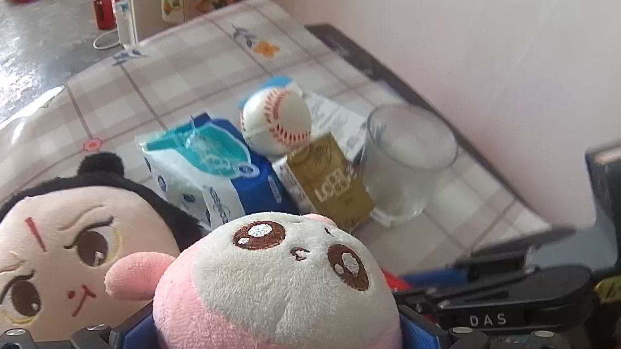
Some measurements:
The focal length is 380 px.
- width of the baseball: 2.2 inches
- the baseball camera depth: 10.8 inches
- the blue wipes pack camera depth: 10.3 inches
